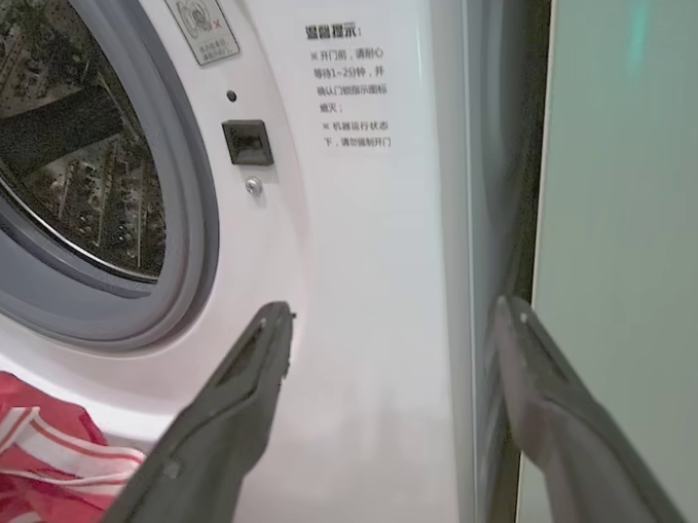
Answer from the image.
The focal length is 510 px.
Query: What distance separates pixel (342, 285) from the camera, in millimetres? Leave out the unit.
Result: 253
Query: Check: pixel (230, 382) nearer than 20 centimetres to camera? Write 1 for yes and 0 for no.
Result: 1
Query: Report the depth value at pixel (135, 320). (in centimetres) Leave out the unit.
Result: 37.7
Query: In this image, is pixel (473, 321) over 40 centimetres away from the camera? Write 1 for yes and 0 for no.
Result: 0
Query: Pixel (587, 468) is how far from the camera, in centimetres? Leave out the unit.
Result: 7.0
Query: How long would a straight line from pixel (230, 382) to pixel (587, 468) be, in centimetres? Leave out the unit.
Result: 5.6
